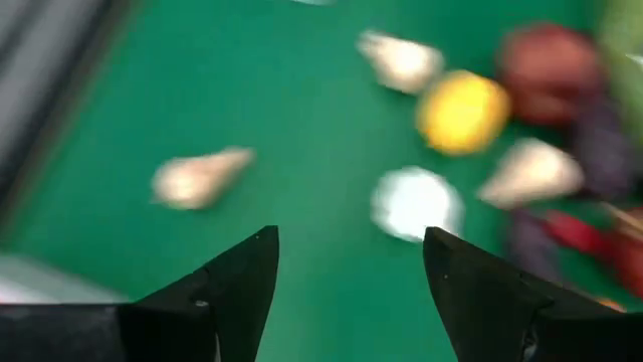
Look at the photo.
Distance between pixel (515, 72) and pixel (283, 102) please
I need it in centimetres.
19.2

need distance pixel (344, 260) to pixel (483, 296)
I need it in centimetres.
19.5

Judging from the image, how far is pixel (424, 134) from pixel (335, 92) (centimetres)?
9.0

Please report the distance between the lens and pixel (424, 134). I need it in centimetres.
28.9

